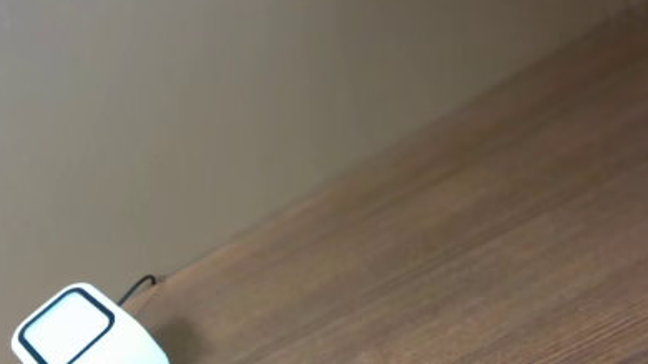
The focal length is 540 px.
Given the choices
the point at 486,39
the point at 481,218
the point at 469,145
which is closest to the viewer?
the point at 481,218

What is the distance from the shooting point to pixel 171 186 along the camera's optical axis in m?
0.60

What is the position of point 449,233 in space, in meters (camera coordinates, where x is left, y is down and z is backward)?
(-0.099, 0.042, -0.448)

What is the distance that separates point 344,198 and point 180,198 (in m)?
0.19

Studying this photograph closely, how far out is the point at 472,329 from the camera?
347 mm

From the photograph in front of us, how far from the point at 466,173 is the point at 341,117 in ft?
0.55

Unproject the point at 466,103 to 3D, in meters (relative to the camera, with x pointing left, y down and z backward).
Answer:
(-0.160, -0.088, -0.653)

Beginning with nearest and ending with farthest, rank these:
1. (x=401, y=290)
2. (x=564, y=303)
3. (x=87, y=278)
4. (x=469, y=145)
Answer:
(x=564, y=303), (x=401, y=290), (x=469, y=145), (x=87, y=278)

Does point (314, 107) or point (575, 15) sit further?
point (575, 15)

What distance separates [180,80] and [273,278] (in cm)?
23.0

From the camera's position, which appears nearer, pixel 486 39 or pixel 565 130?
pixel 565 130

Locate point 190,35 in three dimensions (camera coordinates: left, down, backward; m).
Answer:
(0.138, -0.150, -0.551)

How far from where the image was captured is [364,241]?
495 mm

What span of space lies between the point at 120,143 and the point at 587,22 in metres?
0.54

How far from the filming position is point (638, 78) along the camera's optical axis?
0.53 meters

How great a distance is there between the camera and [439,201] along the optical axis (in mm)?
495

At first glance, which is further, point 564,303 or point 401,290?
point 401,290

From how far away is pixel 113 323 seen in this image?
432mm

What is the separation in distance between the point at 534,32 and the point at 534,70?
0.04 metres

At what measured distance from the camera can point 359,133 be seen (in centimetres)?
63.7

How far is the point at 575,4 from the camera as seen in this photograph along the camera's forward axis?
658 millimetres

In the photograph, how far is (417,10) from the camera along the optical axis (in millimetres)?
610

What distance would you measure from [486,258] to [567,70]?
0.30 metres
